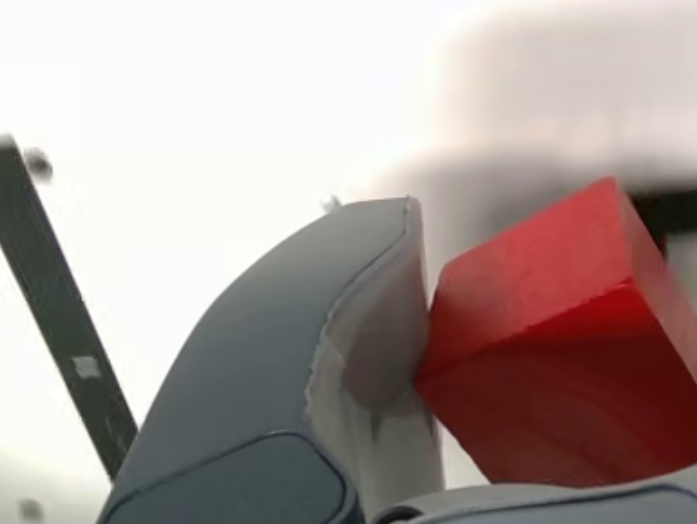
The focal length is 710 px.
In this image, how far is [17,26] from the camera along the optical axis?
0.206m

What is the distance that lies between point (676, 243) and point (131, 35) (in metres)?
0.168

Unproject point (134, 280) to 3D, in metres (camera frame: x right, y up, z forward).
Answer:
(-0.068, -0.006, 0.237)

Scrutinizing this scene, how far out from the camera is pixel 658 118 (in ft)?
0.619

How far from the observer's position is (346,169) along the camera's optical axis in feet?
0.688

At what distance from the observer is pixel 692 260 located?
0.671 feet

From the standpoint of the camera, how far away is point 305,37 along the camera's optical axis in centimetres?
19.5

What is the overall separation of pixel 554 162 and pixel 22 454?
8.78 inches

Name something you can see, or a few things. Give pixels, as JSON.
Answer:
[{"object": "small solid red cube", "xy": [574, 336]}]

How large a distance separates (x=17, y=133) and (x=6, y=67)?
0.75 inches

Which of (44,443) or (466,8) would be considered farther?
(44,443)

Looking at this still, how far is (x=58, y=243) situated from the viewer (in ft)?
0.773

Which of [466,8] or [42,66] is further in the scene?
[42,66]

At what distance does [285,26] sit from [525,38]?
6.5cm

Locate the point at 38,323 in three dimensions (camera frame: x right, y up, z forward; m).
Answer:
(-0.104, -0.021, 0.251)

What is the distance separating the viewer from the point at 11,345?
0.256 metres

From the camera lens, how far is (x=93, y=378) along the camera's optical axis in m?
0.258

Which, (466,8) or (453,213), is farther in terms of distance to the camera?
(453,213)
